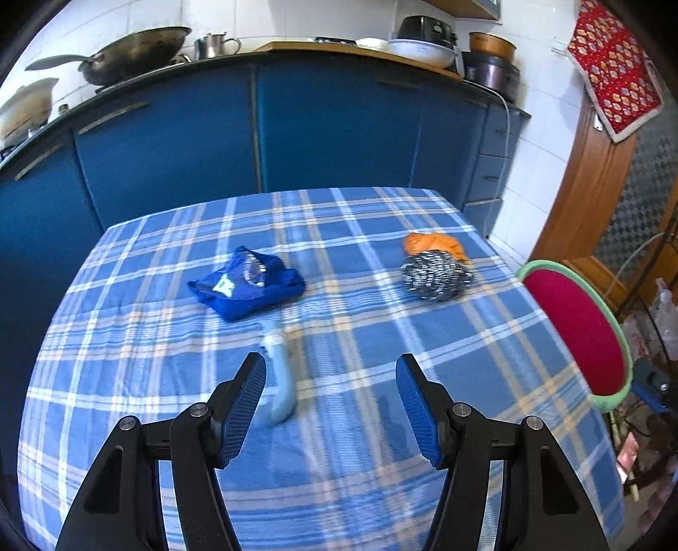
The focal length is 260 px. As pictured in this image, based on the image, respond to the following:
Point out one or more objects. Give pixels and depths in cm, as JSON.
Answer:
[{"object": "blue wrapper", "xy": [248, 284], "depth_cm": 18.9}, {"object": "pale blue tube", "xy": [279, 381], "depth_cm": 15.0}, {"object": "steel scourer", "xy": [436, 276], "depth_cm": 19.2}, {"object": "checked tablecloth", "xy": [339, 424], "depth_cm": 14.6}]

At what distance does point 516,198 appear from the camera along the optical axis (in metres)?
1.071

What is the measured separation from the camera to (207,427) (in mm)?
67

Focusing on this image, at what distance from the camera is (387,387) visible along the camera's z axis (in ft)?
0.536

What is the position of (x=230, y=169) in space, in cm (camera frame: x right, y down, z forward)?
(-21.6, -25.3, 48.4)

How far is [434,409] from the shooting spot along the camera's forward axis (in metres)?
0.075

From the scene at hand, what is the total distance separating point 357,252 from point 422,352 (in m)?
0.126

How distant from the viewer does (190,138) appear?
15.47 inches

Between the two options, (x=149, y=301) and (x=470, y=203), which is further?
(x=470, y=203)

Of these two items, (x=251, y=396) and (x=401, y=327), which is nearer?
(x=251, y=396)

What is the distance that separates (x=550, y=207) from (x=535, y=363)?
1.269m

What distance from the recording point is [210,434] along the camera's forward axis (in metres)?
0.065

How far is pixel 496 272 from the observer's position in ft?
0.818

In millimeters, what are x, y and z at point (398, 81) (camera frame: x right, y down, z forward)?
(168, -533, 498)

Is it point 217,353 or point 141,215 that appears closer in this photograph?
point 217,353

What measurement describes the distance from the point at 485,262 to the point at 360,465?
0.811 feet

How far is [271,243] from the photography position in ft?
0.901

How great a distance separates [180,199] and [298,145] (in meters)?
0.286
